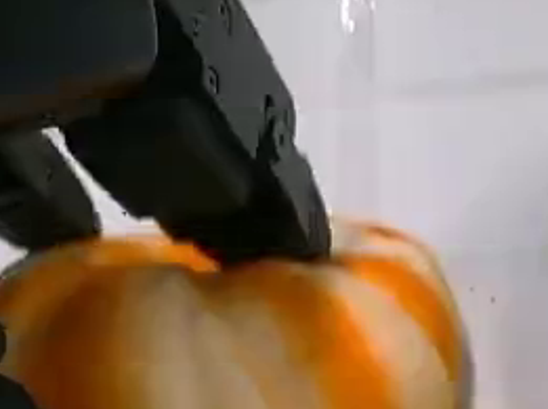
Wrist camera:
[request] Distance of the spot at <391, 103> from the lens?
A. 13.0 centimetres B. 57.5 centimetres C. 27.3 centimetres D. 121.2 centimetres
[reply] C
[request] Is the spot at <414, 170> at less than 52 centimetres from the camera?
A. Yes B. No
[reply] A
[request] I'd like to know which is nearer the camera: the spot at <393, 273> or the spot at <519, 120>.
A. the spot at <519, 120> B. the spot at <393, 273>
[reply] B
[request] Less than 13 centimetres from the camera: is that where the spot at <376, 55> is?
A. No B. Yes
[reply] A
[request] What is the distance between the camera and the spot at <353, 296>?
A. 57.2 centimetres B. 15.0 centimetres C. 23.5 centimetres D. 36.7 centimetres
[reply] B
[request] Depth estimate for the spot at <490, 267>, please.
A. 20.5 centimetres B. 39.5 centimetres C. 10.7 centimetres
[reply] A
